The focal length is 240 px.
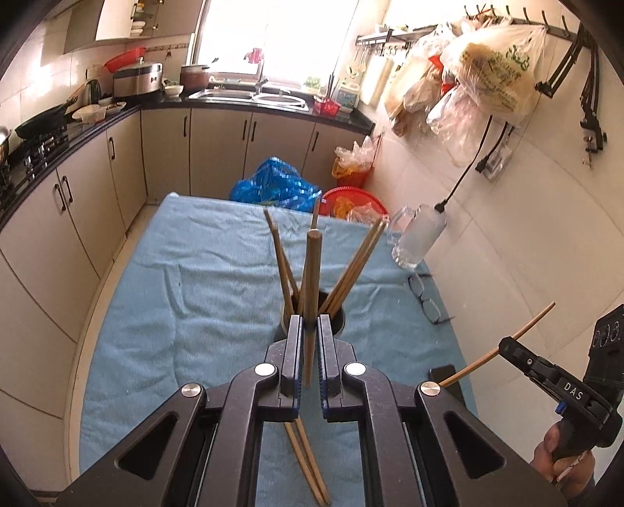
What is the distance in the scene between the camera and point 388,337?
0.418 m

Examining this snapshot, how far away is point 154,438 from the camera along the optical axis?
0.043 metres

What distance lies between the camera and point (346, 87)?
1367 millimetres

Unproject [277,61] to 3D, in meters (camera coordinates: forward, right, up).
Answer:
(1.325, -0.243, 1.483)

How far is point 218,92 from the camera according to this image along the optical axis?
4.103 ft

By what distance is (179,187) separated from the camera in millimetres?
1405

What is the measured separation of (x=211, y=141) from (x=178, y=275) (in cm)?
115.4

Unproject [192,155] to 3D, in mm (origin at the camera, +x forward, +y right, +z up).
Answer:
(1250, -730, 646)

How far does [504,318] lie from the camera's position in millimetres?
441

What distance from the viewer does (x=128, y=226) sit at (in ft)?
3.922

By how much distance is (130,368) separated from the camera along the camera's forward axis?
0.249 m

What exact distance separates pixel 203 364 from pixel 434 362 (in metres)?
0.417

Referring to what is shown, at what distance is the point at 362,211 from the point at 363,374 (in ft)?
3.160

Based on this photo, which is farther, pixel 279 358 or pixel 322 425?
pixel 322 425

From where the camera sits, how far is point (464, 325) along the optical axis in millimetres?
571

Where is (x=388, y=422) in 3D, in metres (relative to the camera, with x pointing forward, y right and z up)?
(0.053, 0.022, -0.046)

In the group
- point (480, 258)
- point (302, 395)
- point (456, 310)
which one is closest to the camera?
point (302, 395)

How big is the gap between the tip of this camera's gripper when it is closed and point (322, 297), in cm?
19.7

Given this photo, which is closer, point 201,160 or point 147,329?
point 147,329

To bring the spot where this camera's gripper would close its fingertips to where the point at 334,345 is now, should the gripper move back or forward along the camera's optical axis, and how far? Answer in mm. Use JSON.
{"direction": "back", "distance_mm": 36}

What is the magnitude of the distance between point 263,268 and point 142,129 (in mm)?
1372

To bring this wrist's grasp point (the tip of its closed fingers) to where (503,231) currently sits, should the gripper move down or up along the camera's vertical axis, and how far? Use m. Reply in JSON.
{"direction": "up", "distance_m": 0.109}

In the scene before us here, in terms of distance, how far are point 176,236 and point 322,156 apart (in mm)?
1154

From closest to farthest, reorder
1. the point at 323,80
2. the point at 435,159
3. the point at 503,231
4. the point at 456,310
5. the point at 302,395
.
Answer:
the point at 302,395
the point at 503,231
the point at 456,310
the point at 435,159
the point at 323,80

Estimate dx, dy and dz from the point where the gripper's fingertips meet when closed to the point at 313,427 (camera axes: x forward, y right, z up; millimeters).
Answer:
(148, 5, -201)

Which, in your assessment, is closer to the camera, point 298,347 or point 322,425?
point 298,347

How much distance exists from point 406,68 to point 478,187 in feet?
2.192
